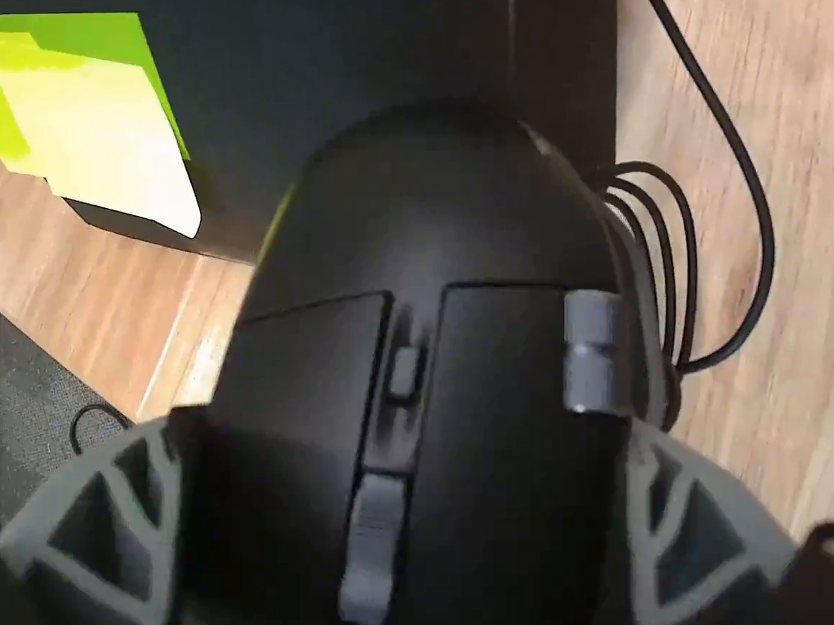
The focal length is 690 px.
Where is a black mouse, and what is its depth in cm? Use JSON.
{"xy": [393, 535], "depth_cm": 9.0}
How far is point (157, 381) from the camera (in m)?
0.31
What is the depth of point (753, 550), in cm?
7.6
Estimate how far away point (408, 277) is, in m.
0.10
